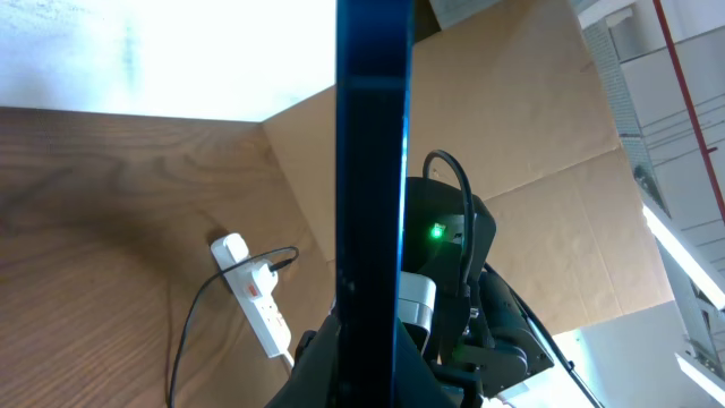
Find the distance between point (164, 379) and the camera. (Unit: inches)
About 15.5 inches from the camera.
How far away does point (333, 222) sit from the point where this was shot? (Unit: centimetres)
Around 100.7 centimetres.
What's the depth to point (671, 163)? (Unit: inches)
It's about 105.3 inches away.
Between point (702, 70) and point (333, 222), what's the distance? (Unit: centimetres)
The distance is about 302.6 centimetres.
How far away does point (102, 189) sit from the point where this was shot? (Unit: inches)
16.4 inches or so.
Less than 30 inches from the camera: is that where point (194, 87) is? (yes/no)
Yes.
